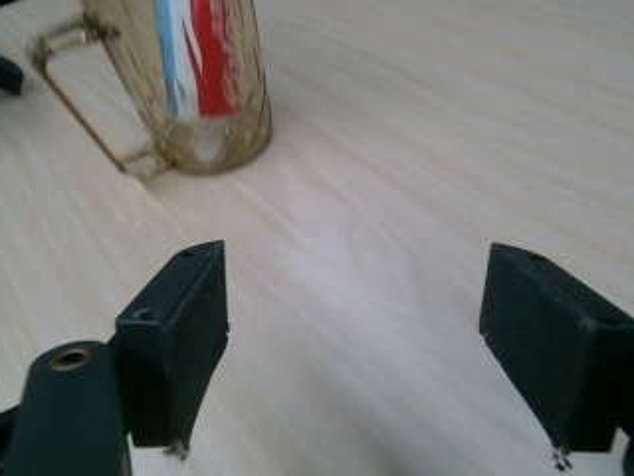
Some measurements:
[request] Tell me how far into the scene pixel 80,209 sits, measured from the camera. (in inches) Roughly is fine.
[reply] About 9 inches
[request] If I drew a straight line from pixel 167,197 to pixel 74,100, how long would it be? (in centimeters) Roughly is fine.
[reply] About 14 centimeters
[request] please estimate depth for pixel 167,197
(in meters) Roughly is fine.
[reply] About 0.24 meters
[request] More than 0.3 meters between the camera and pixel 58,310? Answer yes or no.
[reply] No
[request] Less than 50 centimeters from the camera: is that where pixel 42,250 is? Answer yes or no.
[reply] Yes
